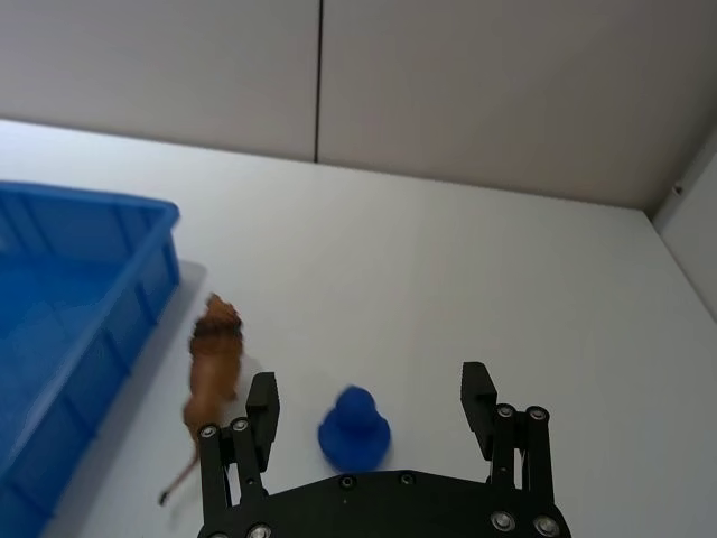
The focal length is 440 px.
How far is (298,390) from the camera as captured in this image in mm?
320

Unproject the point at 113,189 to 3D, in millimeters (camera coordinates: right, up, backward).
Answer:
(-265, 87, -479)

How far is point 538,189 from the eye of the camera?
21.78 inches

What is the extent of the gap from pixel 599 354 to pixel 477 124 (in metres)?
0.284

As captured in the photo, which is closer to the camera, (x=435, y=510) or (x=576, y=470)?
(x=435, y=510)

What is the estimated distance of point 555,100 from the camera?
479mm

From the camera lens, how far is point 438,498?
0.341 feet

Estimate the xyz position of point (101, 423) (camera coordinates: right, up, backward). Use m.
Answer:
(-0.166, -0.100, -0.285)

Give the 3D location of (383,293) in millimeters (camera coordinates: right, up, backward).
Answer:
(25, -21, -401)

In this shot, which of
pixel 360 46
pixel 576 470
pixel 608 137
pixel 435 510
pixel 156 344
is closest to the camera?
pixel 435 510

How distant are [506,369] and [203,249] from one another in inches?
11.55

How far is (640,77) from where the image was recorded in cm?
45.3

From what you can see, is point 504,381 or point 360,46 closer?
point 504,381

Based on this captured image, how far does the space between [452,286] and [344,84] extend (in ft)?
0.855

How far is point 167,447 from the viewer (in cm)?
28.0

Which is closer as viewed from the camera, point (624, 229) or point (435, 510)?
point (435, 510)

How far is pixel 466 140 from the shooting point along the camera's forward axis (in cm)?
52.3

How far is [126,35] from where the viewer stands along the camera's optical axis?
486 millimetres

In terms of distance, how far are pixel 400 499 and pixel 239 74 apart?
50.6cm

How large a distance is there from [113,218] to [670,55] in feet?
1.786

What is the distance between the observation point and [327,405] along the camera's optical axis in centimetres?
31.4

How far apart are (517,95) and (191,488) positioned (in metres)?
0.476

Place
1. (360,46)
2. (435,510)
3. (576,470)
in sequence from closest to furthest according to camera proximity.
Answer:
1. (435,510)
2. (576,470)
3. (360,46)
